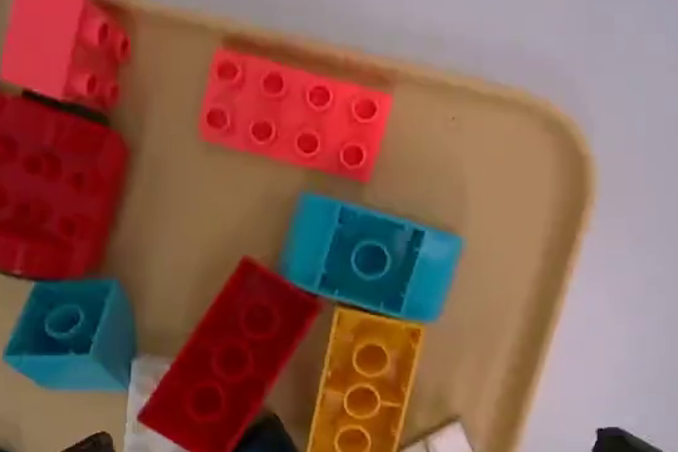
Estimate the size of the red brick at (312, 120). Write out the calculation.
Real size ≈ 6.5 cm
Edges: (204, 91), (380, 139)
Size in pixels = sqrt((380 - 204)^2 + (139 - 91)^2) = 182 px
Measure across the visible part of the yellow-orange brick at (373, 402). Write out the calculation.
Real size ≈ 3.2 cm
Edges: (317, 390), (406, 410)
Size in pixels = sqrt((406 - 317)^2 + (410 - 390)^2) = 91 px
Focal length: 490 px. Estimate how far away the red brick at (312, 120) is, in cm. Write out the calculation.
Depth = focal length * real size / size in pixels = 490 * 6.5 / 182 = 17.5 cm
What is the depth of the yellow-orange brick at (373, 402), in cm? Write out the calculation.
Depth = focal length * real size / size in pixels = 490 * 3.2 / 91 = 17.2 cm
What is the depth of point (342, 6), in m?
0.179
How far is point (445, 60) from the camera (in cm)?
18.1
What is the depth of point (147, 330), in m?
0.198
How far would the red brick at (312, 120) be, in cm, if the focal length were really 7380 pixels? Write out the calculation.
Depth = focal length * real size / size in pixels = 7380 * 6.5 / 182 = 263.6 cm
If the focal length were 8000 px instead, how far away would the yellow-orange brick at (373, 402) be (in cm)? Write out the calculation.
Depth = focal length * real size / size in pixels = 8000 * 3.2 / 91 = 281.3 cm
